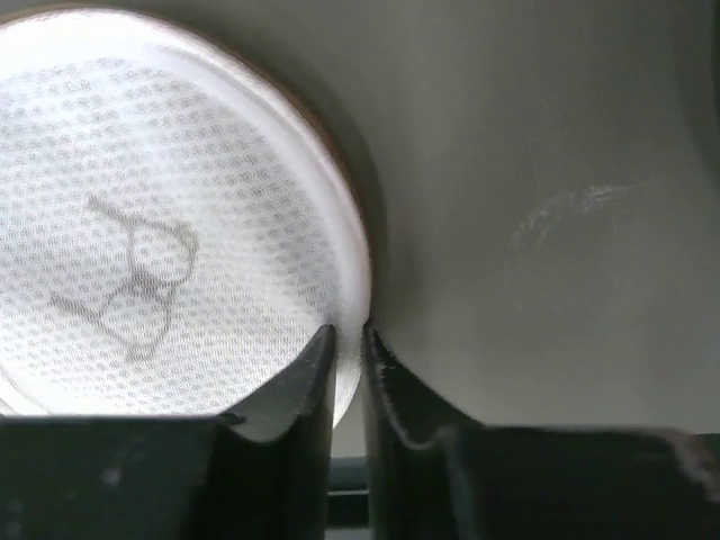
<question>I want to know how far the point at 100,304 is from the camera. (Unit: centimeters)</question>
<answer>15 cm</answer>
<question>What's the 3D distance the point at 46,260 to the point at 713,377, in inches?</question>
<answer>9 in</answer>
